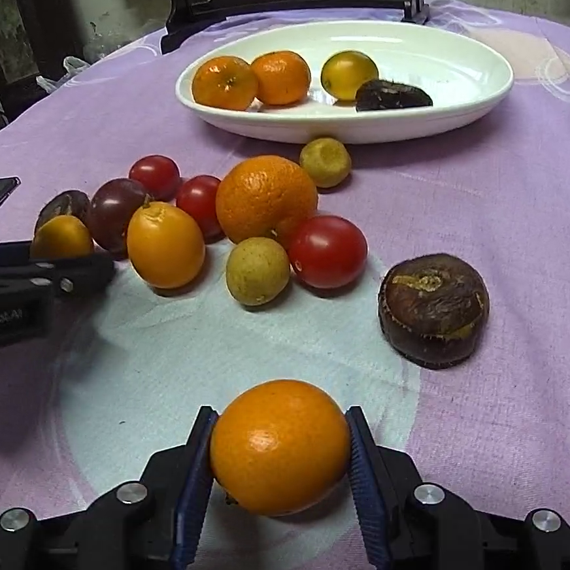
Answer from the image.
<question>Is the small orange seen at [281, 446] found to the left or right of the dark brown fruit seen at [434, 309] in this wrist-cam image?</question>
<answer>left</answer>
<question>Can you confirm whether the small orange seen at [281, 446] is wider than 0.049 meters? Reply YES or NO.</question>
<answer>NO</answer>
<question>which way does the white oval dish seen at [463, 87] need to move to get to the yellow fruit seen at [350, 74]? left or right?</question>
<answer>left</answer>
<question>The white oval dish seen at [463, 87] doesn't move. Which direction in the frame, up or down, does the dark brown fruit seen at [434, 309] have to travel to reach it?</question>
<answer>up</answer>
<question>The dark brown fruit seen at [434, 309] is the goal: which vertical direction on screen gets the yellow fruit seen at [350, 74] there?</question>
<answer>down</answer>
<question>Using the small orange seen at [281, 446] as the baseline, is the yellow fruit seen at [350, 74] farther from the camera or closer to it?</question>
<answer>farther</answer>
